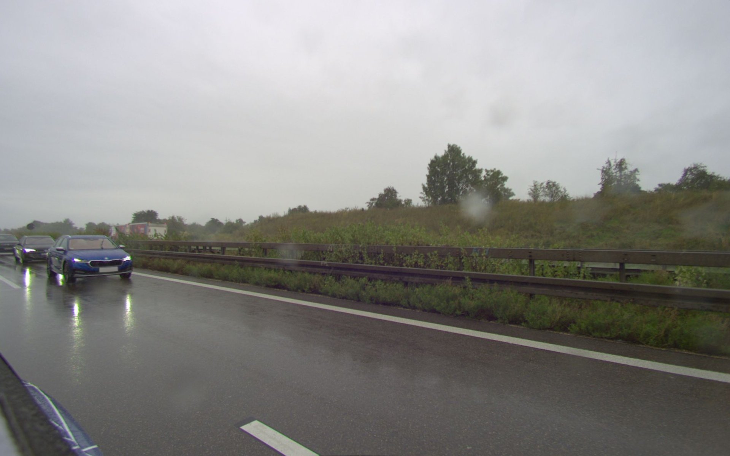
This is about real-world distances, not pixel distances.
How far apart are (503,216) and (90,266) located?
3266 centimetres

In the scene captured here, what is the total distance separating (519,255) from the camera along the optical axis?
658 centimetres

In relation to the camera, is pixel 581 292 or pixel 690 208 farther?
pixel 690 208

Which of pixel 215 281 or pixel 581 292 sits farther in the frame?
pixel 215 281

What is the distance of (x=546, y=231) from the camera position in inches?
1217

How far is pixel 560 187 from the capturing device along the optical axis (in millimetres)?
36972

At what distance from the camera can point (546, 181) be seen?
125 feet

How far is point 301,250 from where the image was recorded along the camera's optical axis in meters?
11.1

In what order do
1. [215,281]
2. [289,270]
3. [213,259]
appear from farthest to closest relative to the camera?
[213,259] > [215,281] > [289,270]

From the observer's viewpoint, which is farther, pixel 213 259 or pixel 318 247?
pixel 213 259

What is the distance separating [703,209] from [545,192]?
12253 mm

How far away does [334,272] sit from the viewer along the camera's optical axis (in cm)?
926

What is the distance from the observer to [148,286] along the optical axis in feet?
36.4

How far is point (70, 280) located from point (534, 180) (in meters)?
38.2

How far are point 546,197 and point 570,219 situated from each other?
657cm

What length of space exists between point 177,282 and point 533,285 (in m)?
10.2

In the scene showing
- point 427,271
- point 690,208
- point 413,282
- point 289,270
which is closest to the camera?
point 427,271

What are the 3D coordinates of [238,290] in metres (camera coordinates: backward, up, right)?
(-11.63, -1.90, -3.71)

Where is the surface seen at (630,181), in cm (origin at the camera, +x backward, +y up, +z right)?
(-5335, 613, 3818)

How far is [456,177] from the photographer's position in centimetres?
5539

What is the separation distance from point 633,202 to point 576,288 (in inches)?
1241

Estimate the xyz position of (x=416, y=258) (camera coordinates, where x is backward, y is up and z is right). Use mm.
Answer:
(-7856, -644, 1177)

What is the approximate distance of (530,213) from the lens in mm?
34742
